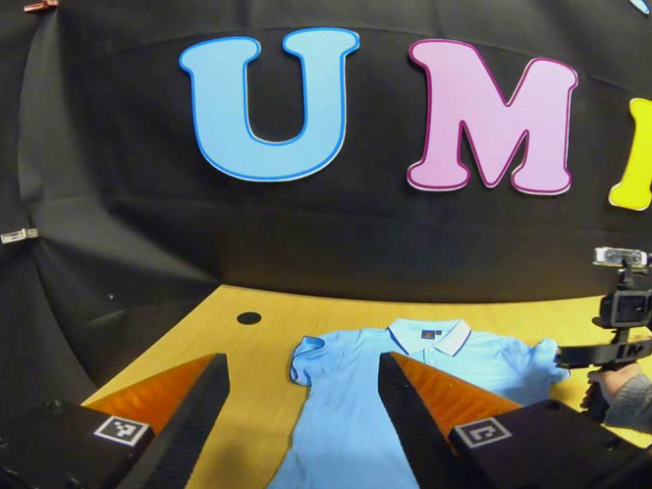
Q1. Guess how far the surface at (161,2) is from the lens.
A1. 15.9 in

Q2. Can you tell if the blue shirt at (358,446) is more than 10 in away from the camera?
A2. yes

Q3. How far is the surface at (151,101) from where the picture was taken?
A3. 20.0 in

Q4. Which sits closer to the camera, the surface at (196,111) or the surface at (244,300), in this frame?
A4. the surface at (196,111)

